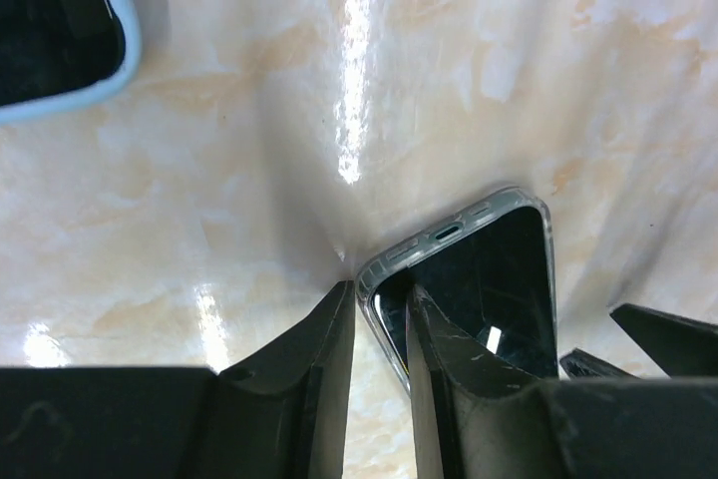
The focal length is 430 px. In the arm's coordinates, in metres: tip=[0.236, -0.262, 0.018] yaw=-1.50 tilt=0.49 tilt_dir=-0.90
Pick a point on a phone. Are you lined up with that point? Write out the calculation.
Phone: at (480, 258)
Where the gripper would land: (377, 295)
Gap right in the image ≈ 0.039 m
Gap up in the image ≈ 0.007 m
Image right, in the arm's axes = (cos(yaw), sin(yaw)) = (cos(-1.50), sin(-1.50)) = (0.071, -0.997)
Image up, in the arm's axes = (-sin(yaw), cos(yaw)) = (0.997, 0.071)
Move = gap right × image right + gap up × image up = 0.039 × (0.071, -0.997) + 0.007 × (0.997, 0.071) = (0.010, -0.038) m
Goal = tip + move = (0.236, -0.262) + (0.010, -0.038) = (0.246, -0.300) m
Distance to move = √(0.010² + (-0.038)²) = 0.039 m
Lined up (within 0.02 m)? 0.039 ≥ 0.02, so no
